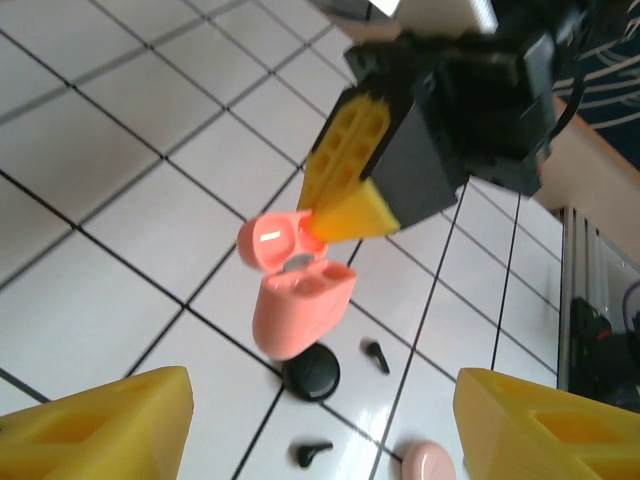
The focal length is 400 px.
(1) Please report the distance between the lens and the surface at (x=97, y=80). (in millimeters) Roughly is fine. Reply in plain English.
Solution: Close to 361 mm.
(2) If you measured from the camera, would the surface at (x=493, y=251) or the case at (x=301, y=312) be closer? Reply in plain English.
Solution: It's the case at (x=301, y=312).
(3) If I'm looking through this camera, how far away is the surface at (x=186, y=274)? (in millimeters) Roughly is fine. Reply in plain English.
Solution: The depth is 319 mm.
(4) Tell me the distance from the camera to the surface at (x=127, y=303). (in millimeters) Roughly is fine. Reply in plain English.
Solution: That's 288 mm.
